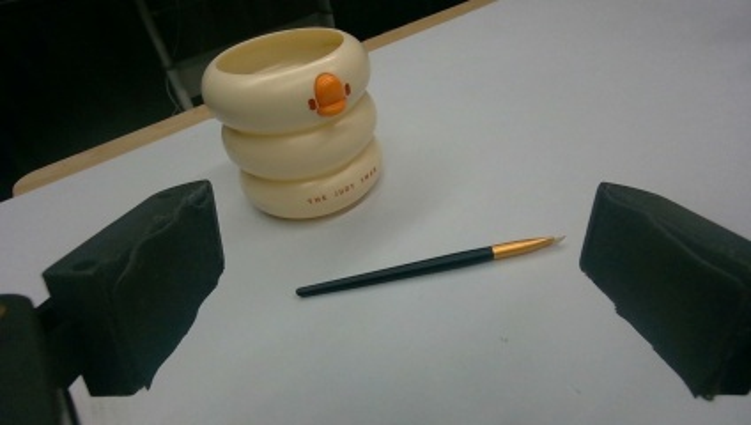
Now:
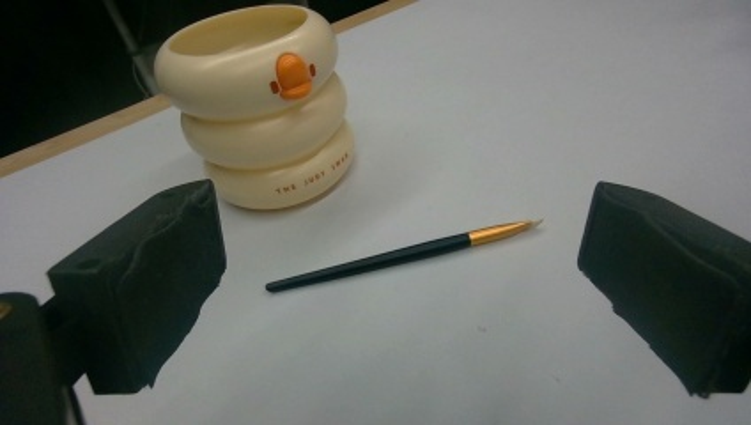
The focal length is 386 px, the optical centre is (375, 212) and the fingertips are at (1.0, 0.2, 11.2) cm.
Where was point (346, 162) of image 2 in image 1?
[374, 175]
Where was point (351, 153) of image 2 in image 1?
[379, 167]
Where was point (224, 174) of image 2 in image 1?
[259, 184]
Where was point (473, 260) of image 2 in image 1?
[495, 273]
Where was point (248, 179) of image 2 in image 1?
[282, 189]
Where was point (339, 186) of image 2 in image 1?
[367, 199]
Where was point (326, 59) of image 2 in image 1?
[360, 79]
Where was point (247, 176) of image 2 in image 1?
[280, 186]
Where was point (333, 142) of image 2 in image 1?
[363, 157]
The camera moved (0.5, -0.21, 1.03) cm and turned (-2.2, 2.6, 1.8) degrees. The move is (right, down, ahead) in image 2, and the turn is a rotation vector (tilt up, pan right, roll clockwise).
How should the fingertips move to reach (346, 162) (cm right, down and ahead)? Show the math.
Match in image 1: (374, 175)
Lens distortion: small
Corrected for the turn = (374, 175) rotated by (2.2, -2.6, -1.8) degrees = (355, 160)
Parallax in x = 355 − 346 = 9 px, too small to triangulate
Estimated depth ≈ 25.1 cm
Right of the camera = (x − centre x) × depth / focal length = (346 − 375) × 25.1 / 386 = -1.9 cm
Down from the camera = (y − centre y) × depth / focal length = (162 − 212) × 25.1 / 386 = -3.3 cm
From the fingertips = (right, down, depth) − fingertips = (-1.9, -3.3, 25.1) − (1.0, 0.2, 11.2) = (-2.9, -3.5, 13.9) cm
Would closing now pinch that exact spot? no
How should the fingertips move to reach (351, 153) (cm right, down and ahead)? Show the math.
Match in image 1: (379, 167)
Lens distortion: small
Corrected for the turn = (379, 167) rotated by (2.2, -2.6, -1.8) degrees = (360, 152)
Parallax in x = 360 − 351 = 9 px, too small to triangulate
Estimated depth ≈ 25.9 cm
Right of the camera = (x − centre x) × depth / focal length = (351 − 375) × 25.9 / 386 = -1.6 cm
Down from the camera = (y − centre y) × depth / focal length = (153 − 212) × 25.9 / 386 = -4.0 cm
From the fingertips = (right, down, depth) − fingertips = (-1.6, -4.0, 25.9) − (1.0, 0.2, 11.2) = (-2.6, -4.2, 14.7) cm
Would closing now pinch that exact spot? no
